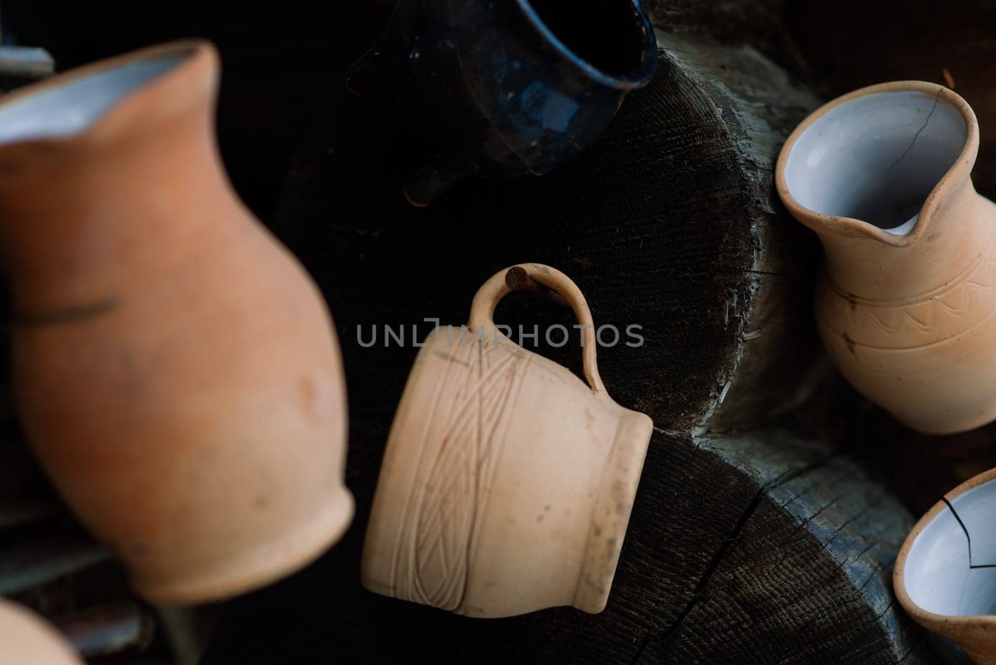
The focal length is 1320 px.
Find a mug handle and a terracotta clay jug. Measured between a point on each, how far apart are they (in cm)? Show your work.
Mug handle: pixel (557, 285), depth ≈ 48.7 cm
Terracotta clay jug: pixel (505, 473), depth ≈ 45.6 cm
Offset across the image ≈ 6.9 cm
Depth offset = 48.7 - 45.6 = 3.1 cm
Straight-line distance = √(offset across the image² + depth offset²) = √(6.9² + 3.1²) = 7.6 cm
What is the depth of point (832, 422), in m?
0.650
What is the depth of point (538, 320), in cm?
54.0
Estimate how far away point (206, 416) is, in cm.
39.0
